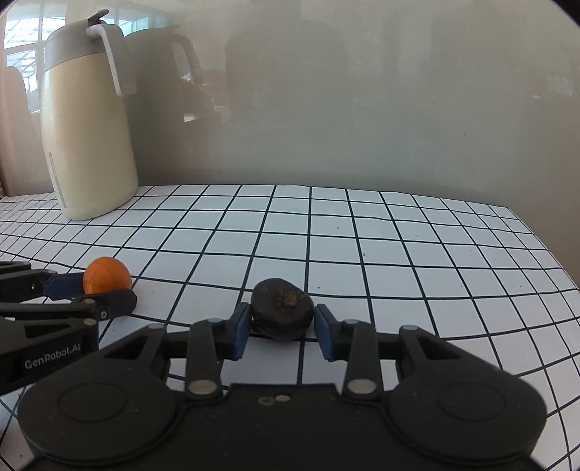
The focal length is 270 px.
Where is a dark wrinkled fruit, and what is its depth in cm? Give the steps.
Location: (282, 311)
Edges: (252, 296), (309, 324)
Span in the image = √((309 − 252)² + (324 − 296)²) = 64 px
True span ≈ 3.4 cm
Distance from the camera = focal length × true span ÷ span in the image = 270 × 3.4 ÷ 64 = 14.3 cm
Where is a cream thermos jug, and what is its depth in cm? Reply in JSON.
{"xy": [89, 74], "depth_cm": 21.1}
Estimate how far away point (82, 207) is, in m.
0.281
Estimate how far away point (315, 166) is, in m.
0.372
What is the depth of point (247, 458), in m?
0.037
